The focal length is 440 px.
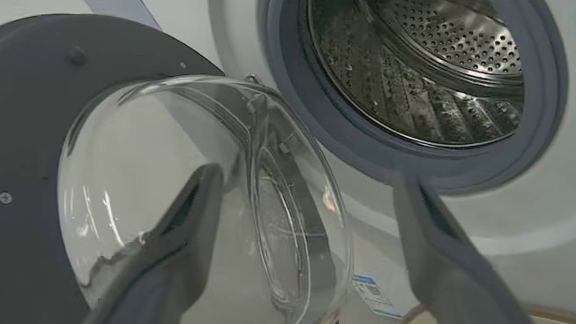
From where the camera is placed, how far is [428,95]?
0.596 metres

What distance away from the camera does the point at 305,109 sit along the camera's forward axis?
21.11 inches

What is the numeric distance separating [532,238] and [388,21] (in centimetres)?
35.1

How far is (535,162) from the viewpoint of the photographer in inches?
15.62

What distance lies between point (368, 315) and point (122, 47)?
664mm

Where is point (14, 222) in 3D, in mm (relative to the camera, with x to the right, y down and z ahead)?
(-150, 33, 248)

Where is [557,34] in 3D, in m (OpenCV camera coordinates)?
(0.195, -0.091, 0.305)

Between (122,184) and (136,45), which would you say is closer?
(122,184)

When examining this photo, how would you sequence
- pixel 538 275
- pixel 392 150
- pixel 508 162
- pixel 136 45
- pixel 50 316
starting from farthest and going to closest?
1. pixel 392 150
2. pixel 538 275
3. pixel 508 162
4. pixel 136 45
5. pixel 50 316

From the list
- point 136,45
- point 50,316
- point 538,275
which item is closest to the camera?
point 50,316

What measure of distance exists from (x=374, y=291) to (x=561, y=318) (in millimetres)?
297

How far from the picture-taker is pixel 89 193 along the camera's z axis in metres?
0.263

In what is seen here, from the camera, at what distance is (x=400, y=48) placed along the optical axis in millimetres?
627

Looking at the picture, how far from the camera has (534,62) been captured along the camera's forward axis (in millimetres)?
325

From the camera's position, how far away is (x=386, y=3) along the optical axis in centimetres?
64.0

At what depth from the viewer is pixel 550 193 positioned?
408 mm

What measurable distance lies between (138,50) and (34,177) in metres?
0.126

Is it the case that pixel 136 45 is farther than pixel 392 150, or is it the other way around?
pixel 392 150

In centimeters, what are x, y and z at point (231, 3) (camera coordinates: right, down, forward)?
(-6.5, -18.0, 48.5)

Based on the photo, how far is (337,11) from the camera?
570 mm

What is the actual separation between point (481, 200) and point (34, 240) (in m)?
0.408

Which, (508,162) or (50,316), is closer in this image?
(50,316)

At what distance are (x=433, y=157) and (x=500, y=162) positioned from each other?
9.7 cm
